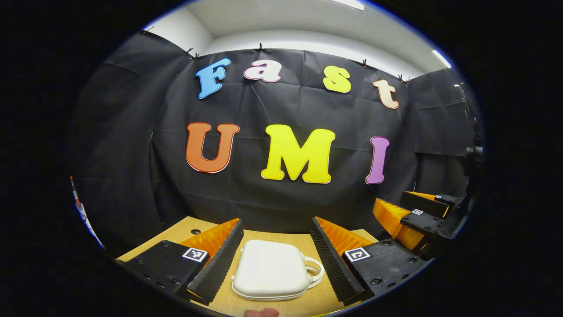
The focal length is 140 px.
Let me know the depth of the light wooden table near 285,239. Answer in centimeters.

It's roughly 58.2 cm from the lens.

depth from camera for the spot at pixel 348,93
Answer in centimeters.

That's 64.7 cm.

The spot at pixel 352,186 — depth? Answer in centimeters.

The camera is 63.5 cm from the spot at pixel 352,186.

